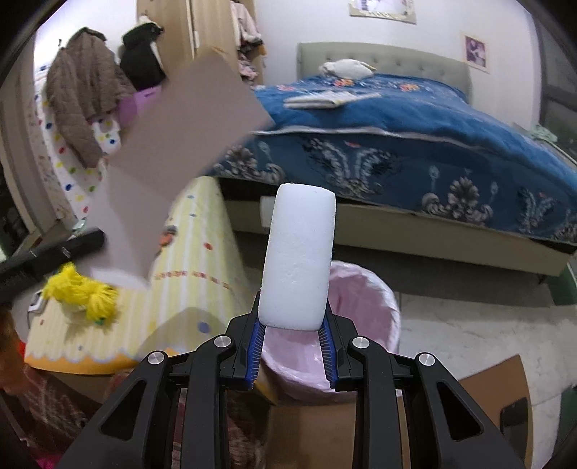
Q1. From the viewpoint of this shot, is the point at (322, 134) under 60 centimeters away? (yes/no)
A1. Yes.

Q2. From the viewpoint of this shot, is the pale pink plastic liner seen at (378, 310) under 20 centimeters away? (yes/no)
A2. No.

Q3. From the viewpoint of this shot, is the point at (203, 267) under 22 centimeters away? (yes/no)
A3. No.

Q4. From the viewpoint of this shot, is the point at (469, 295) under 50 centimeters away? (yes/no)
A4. No.

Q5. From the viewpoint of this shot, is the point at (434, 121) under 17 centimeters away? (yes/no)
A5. No.

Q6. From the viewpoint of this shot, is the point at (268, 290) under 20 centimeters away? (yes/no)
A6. Yes.

